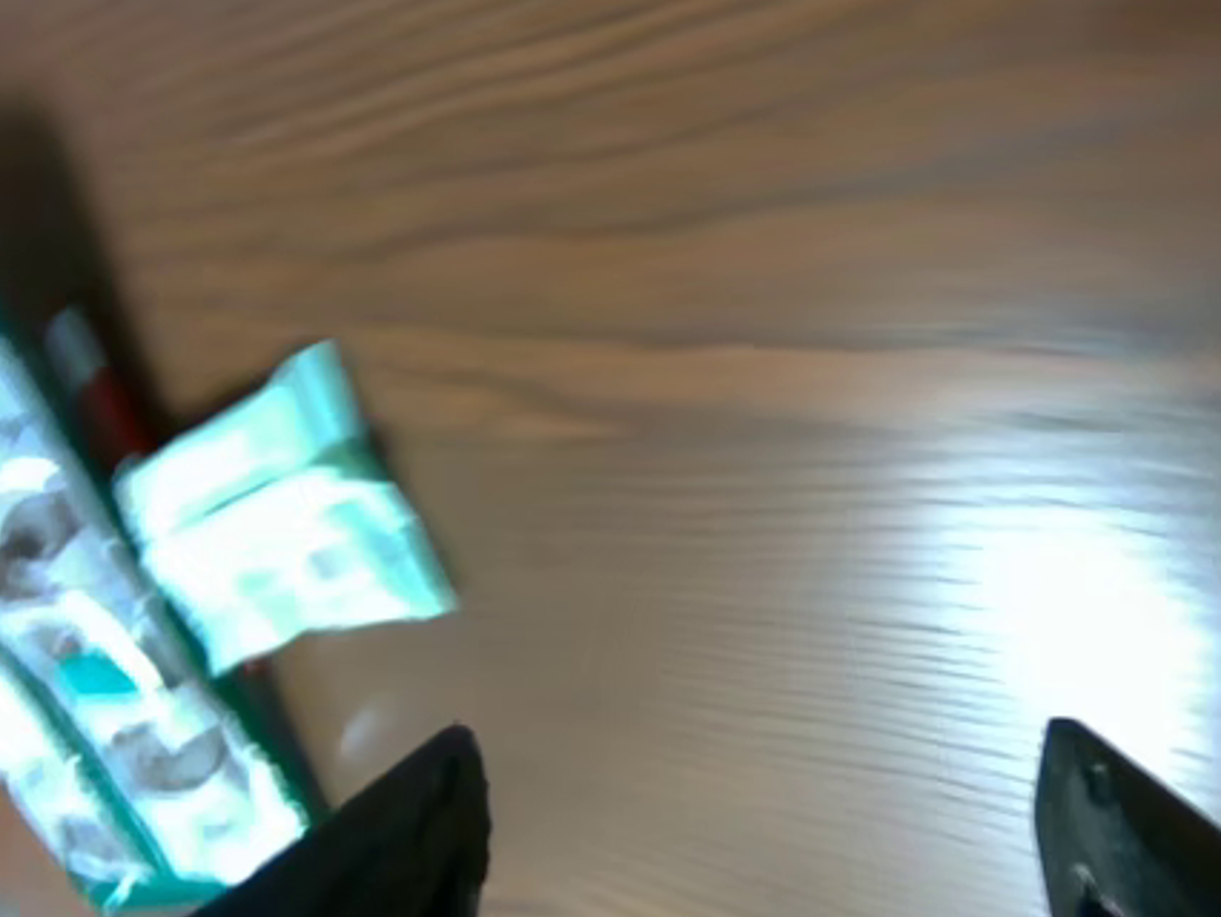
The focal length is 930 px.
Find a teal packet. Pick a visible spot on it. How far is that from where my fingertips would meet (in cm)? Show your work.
Where the fingertips would meet: at (743, 806), depth: about 9.5 cm
Teal packet: at (267, 511), depth: about 28.4 cm
Ahead = object depth - fingertip depth = 28.4 - 9.5 = 18.9 cm
Right of the fingertips: about -14.6 cm
Down from the fingertips: about -2.1 cm
Total distance = sqrt(ahead^2 + right^2 + down^2) = sqrt(18.9^2 + (-14.6)^2 + (-2.1)^2) = 24.0 cm
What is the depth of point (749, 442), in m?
0.205
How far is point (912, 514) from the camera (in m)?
0.191
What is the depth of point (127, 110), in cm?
27.7
